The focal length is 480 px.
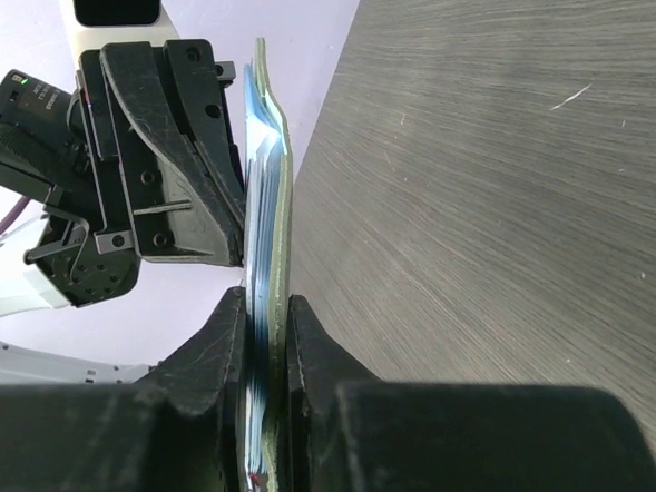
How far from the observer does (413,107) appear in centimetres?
44.1

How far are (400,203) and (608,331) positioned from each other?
0.713ft

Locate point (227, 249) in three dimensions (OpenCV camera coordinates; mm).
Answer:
(-36, 1, 169)

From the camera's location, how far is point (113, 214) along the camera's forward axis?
9.03 inches

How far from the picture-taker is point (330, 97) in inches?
25.74

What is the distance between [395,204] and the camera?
43.1cm

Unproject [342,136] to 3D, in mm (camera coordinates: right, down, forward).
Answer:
(16, -130, 578)

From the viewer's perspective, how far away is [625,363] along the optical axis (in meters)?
0.22

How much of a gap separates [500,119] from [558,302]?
135mm

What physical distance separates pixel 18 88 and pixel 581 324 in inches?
12.96

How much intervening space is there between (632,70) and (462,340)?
0.570ft

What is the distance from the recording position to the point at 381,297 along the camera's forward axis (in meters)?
0.42

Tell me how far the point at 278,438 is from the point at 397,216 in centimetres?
32.9

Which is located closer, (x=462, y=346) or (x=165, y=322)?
(x=462, y=346)

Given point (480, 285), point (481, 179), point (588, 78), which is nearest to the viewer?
point (588, 78)

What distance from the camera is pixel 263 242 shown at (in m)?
0.11

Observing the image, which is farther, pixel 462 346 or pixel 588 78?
pixel 462 346

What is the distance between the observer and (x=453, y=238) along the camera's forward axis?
34.9 centimetres

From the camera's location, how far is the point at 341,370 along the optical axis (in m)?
0.09

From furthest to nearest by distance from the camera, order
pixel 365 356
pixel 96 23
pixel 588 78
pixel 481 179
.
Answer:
pixel 365 356, pixel 481 179, pixel 588 78, pixel 96 23

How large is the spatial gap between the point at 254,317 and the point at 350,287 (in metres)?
0.36

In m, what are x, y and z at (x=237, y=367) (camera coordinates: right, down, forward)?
(-0.017, 0.023, 0.089)

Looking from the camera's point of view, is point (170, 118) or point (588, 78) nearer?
point (170, 118)
